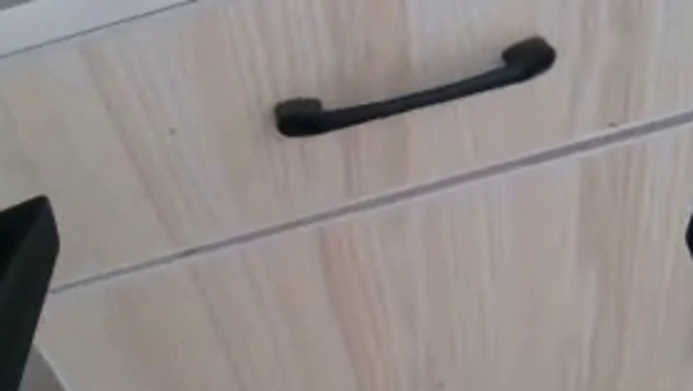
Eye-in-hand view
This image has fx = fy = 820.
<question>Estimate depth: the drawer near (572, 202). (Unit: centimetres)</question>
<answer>48.8 centimetres.</answer>
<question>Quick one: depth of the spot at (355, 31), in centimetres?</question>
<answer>36.4 centimetres.</answer>
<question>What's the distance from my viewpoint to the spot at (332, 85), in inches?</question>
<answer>14.9 inches.</answer>
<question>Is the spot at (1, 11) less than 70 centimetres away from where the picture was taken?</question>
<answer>Yes.</answer>
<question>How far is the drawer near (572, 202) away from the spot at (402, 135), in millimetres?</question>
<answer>135 millimetres.</answer>
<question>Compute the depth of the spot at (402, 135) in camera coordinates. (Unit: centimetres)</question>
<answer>41.1 centimetres.</answer>
